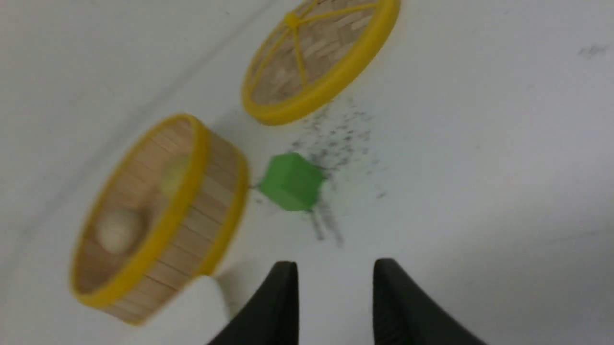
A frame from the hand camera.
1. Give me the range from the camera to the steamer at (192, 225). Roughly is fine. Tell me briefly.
The estimated depth of the steamer at (192, 225) from the camera is 0.36 m.
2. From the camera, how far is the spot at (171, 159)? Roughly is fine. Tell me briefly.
The spot at (171, 159) appears at a camera distance of 0.46 m.
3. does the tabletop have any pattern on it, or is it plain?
It's a plain pale surface with no printed pattern, just some soft reflections and shadows.
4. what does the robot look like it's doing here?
It seems to be a tabletop pick-and-place job, probably involving the round container and its lid, though the exact goal isn't clear.
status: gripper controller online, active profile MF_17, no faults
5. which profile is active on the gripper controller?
MF_17
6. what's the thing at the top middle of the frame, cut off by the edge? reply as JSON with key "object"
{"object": "round yellow-rimmed lid, probably for a steamer basket"}
